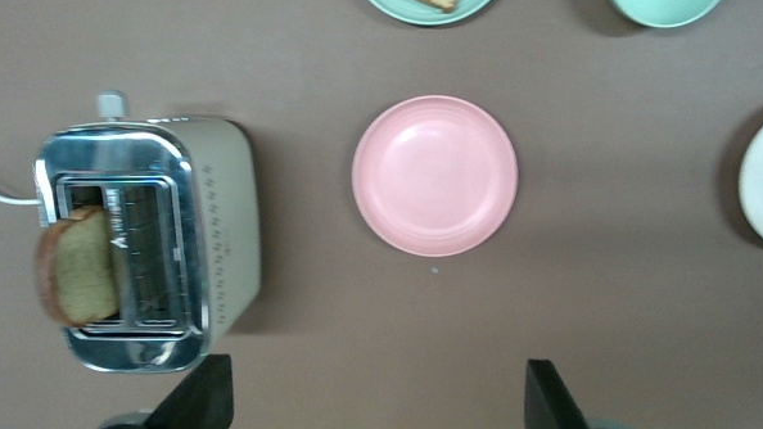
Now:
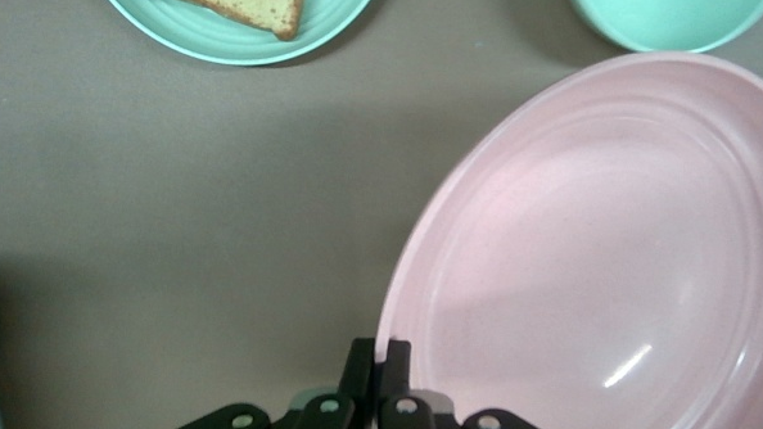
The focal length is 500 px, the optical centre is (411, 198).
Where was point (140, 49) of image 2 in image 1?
[364, 15]
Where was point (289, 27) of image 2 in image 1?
[451, 5]
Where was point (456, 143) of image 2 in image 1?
[536, 77]
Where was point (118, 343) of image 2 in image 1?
[328, 187]
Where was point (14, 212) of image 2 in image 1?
[283, 104]
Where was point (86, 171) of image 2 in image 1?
[325, 82]
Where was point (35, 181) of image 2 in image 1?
[296, 87]
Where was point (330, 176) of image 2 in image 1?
[462, 93]
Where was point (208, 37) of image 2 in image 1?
[405, 9]
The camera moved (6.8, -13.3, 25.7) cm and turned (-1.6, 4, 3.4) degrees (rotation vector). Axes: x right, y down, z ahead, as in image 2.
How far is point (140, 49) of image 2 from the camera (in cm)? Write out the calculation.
Match in image 1: (364, 15)
Lens distortion: small
Corrected for the turn = (364, 15) rotated by (1.6, -4, -3.4) degrees = (316, 1)
Shift in x = 316 - 140 = 176 px
Pixels from centre = 316 - 411 = -95 px
Depth = (focal length × move right - pixels from centre × move ahead) / shift = (500 × 6.8 - (-95) × 25.7) / 176 = (3400 - (-2441.5)) / 176 = 5841.5 / 176 = 33.2 cm
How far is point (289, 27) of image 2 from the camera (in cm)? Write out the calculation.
Match in image 1: (451, 5)
Lens distortion: small
Corrected for the turn = (451, 5) rotated by (1.6, -4, -3.4) degrees = (404, -12)
Shift in x = 404 - 289 = 115 px
Pixels from centre = 404 - 411 = -7 px
Depth = (focal length × move right - pixels from centre × move ahead) / shift = (500 × 6.8 - (-7) × 25.7) / 115 = (3400 - (-179.9)) / 115 = 3579.9 / 115 = 31.1 cm
